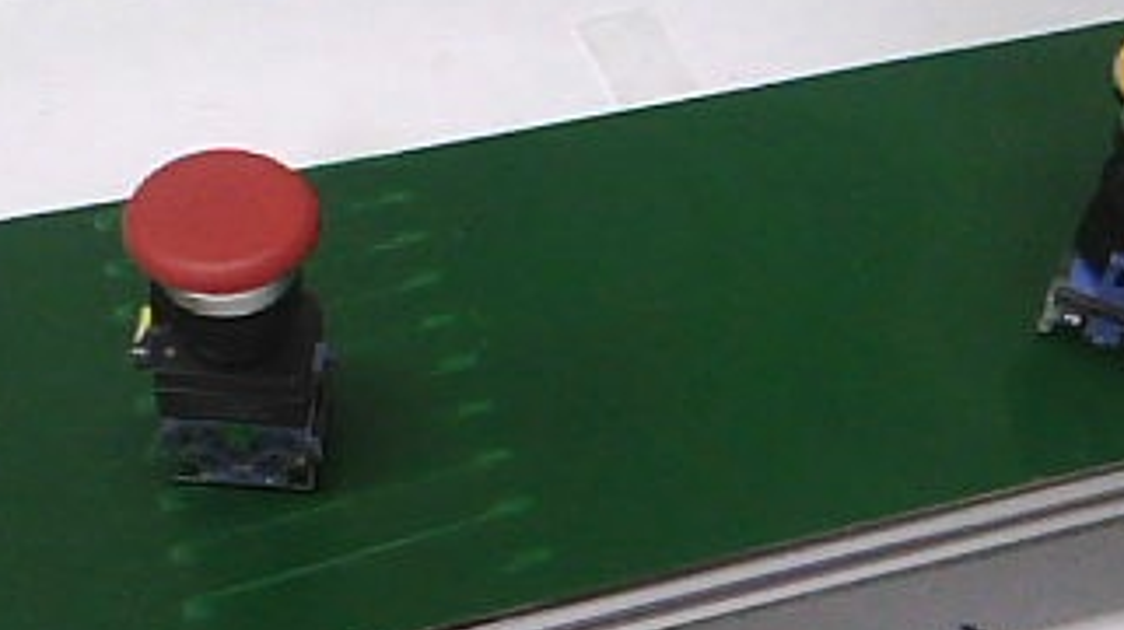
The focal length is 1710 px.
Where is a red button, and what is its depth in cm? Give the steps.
Position in the image: (218, 222)
Opposite edges: (124, 222), (320, 222)
Apparent span = 320 - 124 = 196 px
Actual span ~ 3.7 cm
Depth = focal length * actual span / apparent span = 1710 * 3.7 / 196 = 32.3 cm
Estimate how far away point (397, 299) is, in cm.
42.4
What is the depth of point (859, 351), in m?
0.42
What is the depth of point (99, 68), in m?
0.57
